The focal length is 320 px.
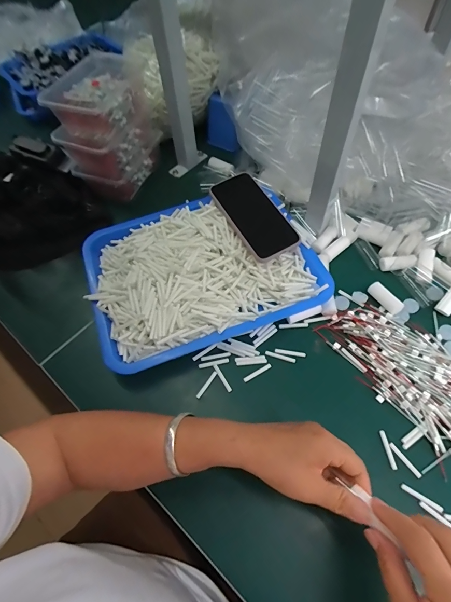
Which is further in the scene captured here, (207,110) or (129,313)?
(207,110)

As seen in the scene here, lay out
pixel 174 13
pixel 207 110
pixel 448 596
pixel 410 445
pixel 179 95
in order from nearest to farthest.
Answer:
1. pixel 448 596
2. pixel 410 445
3. pixel 174 13
4. pixel 179 95
5. pixel 207 110

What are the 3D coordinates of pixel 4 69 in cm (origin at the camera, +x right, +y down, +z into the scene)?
(-40.3, -42.2, 58.4)

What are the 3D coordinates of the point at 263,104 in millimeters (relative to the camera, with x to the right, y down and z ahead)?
(57, -296, 481)

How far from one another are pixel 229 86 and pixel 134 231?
29.0 cm

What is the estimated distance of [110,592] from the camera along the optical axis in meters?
0.245

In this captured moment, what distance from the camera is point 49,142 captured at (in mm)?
534

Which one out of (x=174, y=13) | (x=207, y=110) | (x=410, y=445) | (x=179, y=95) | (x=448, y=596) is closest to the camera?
(x=448, y=596)

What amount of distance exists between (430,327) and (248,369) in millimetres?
252

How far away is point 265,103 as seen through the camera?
485 mm

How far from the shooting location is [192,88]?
561mm

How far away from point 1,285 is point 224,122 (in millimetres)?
473

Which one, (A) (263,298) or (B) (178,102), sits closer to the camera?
(A) (263,298)

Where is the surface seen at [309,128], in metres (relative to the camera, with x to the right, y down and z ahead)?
(0.133, -0.272, 0.504)

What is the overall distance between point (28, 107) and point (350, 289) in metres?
0.668

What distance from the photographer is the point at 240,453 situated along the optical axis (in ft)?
0.945

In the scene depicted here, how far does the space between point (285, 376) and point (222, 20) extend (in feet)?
1.756

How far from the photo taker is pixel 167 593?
0.306m

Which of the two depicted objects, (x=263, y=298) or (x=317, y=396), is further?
(x=263, y=298)

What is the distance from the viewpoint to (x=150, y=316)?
41.2cm

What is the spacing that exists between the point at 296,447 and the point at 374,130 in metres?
0.481

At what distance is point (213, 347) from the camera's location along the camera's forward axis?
433mm

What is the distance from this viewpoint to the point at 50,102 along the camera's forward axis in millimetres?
412
